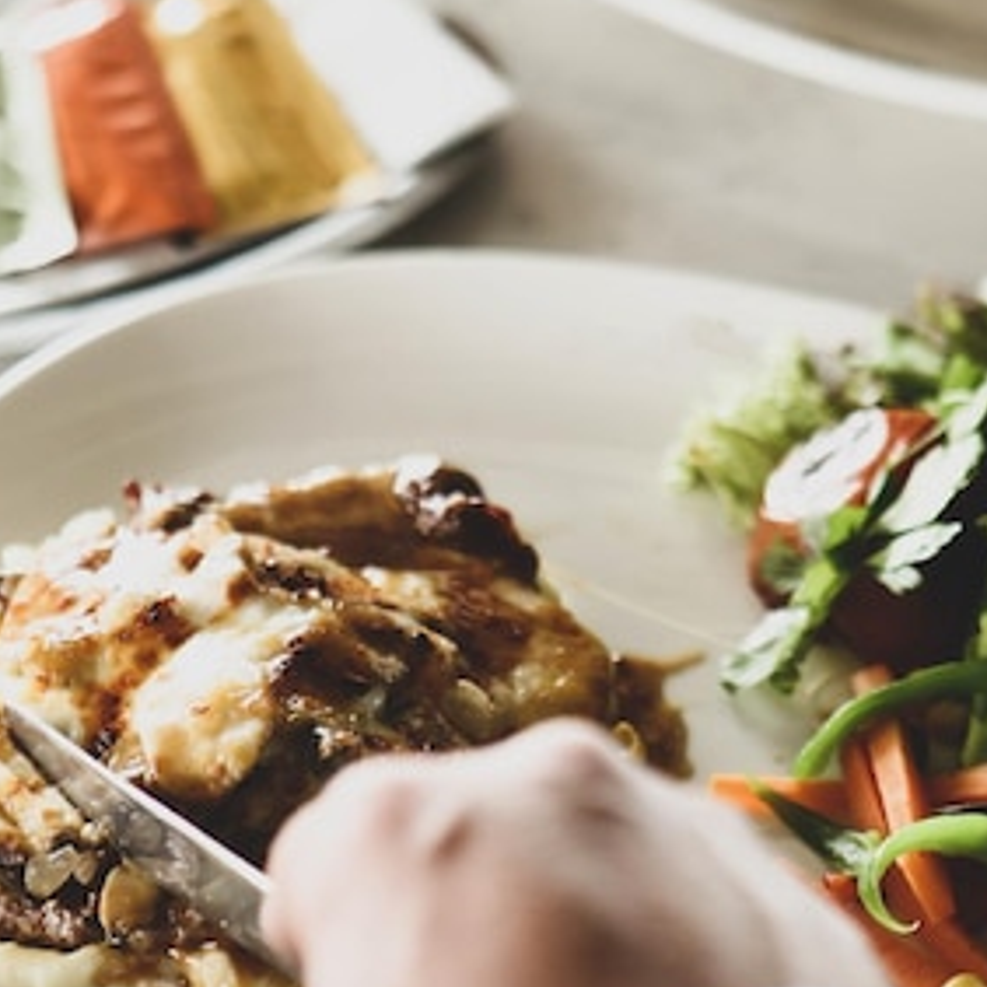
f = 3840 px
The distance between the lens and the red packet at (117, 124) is 903mm.
